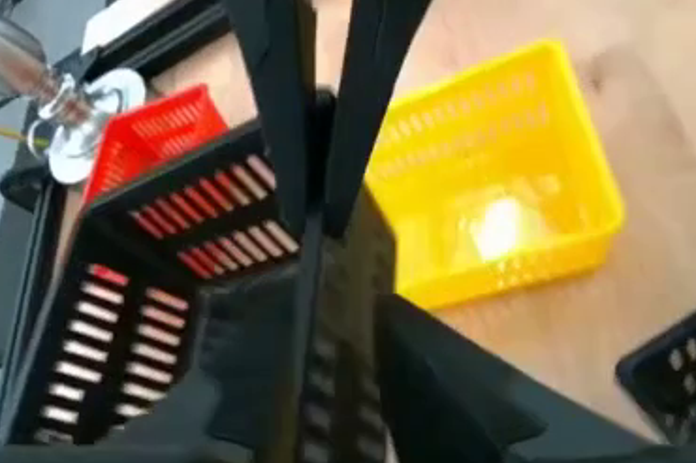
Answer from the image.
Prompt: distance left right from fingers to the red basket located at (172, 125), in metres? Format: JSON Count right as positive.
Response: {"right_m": -0.099}

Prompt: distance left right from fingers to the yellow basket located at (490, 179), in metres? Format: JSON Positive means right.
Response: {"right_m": 0.108}

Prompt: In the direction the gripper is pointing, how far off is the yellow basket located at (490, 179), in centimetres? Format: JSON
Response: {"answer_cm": 23.5}

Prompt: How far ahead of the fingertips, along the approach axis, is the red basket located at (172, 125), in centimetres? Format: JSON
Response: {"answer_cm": 39.4}

